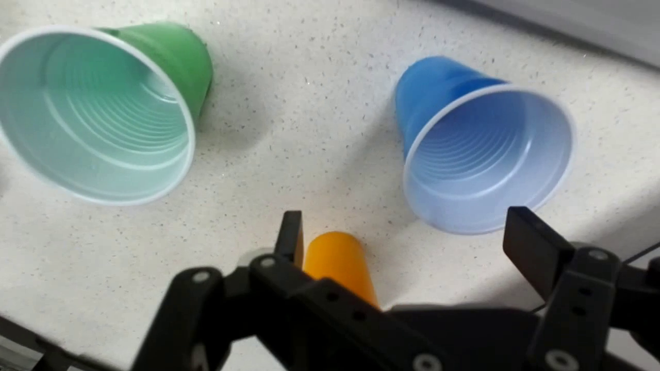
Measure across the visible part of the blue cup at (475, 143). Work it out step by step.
Real span: about 9.2 cm
Opposite edges: (442, 230), (500, 80)
Span in pixels = sqrt((500 - 442)^2 + (230 - 80)^2) = 161 px
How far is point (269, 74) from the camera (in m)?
0.29
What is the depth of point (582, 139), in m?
0.33
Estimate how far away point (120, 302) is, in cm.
41.2
